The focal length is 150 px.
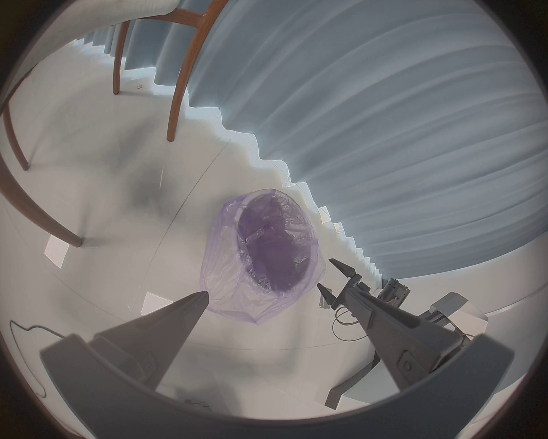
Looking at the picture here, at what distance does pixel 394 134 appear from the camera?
38.0 cm

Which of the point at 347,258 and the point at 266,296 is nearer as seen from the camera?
the point at 266,296

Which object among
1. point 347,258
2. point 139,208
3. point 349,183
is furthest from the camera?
point 347,258

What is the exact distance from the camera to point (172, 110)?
30.0cm

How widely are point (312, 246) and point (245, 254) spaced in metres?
0.203

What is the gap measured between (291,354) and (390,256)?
1.145m

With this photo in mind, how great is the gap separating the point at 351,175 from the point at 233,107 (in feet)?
1.949

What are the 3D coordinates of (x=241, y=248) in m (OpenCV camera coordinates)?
(-0.055, 0.050, 0.245)

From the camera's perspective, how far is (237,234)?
0.247m

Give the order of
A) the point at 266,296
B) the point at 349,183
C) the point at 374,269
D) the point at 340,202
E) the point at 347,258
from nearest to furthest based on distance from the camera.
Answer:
the point at 266,296 < the point at 349,183 < the point at 340,202 < the point at 347,258 < the point at 374,269

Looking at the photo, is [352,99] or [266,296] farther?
[352,99]

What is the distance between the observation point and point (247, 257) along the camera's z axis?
0.248 m

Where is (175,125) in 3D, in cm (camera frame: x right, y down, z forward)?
(-30.3, -29.0, 35.8)

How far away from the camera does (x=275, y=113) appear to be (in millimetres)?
527

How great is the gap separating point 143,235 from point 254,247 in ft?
1.053

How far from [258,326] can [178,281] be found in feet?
1.056

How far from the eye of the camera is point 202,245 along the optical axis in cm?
42.0

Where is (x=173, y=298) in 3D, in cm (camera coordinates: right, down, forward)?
(-27.5, 21.4, 32.6)

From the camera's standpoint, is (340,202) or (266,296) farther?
(340,202)

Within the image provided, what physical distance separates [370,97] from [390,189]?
45.6 centimetres

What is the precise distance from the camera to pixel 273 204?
0.341 m

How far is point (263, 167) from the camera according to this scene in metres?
0.672

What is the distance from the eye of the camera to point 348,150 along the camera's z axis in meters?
0.513
